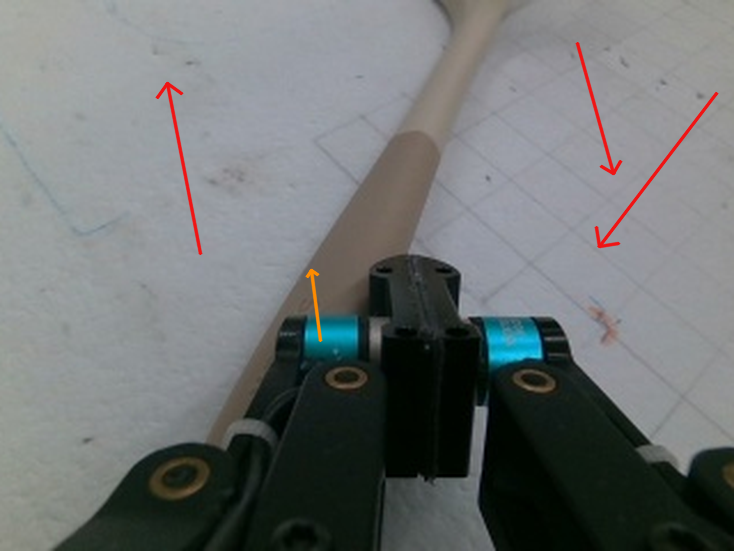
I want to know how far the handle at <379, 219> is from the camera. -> 118 mm
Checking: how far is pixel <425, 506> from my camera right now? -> 99 mm
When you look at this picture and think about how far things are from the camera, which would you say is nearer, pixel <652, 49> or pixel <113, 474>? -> pixel <113, 474>
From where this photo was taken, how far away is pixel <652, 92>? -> 186 mm
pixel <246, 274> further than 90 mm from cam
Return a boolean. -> true
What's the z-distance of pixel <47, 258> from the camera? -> 120 mm
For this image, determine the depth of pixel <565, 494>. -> 50 mm
